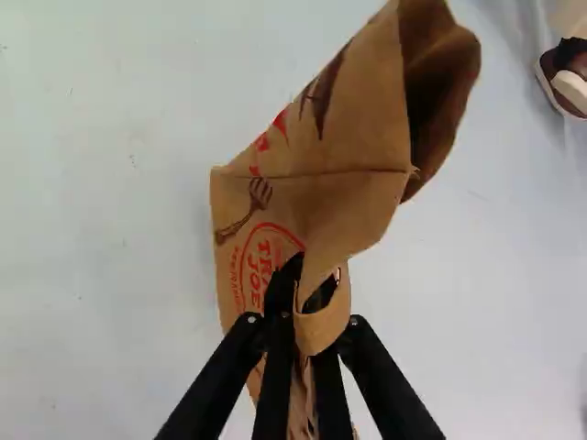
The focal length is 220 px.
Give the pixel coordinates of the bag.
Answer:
[353,137]

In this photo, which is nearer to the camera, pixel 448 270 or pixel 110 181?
pixel 110 181

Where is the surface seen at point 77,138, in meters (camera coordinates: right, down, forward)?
(-0.466, -0.189, 0.441)

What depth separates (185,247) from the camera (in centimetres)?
50.1

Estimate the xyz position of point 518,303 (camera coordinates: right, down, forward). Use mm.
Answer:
(818, 280, 805)

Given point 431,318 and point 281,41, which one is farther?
point 431,318

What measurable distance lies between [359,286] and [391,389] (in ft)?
1.819

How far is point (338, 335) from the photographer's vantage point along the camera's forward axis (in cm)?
12.1

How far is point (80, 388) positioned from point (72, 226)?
34.5 centimetres

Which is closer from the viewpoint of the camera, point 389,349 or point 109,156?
point 109,156

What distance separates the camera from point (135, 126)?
46.9 centimetres

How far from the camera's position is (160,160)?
48.4 cm

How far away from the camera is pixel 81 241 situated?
1.467 feet

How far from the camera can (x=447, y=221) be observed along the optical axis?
0.704 m

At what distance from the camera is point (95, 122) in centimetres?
45.0

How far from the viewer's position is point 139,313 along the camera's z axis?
47.8cm

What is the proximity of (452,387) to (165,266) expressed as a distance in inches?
37.69

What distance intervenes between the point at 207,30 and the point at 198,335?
0.715 meters
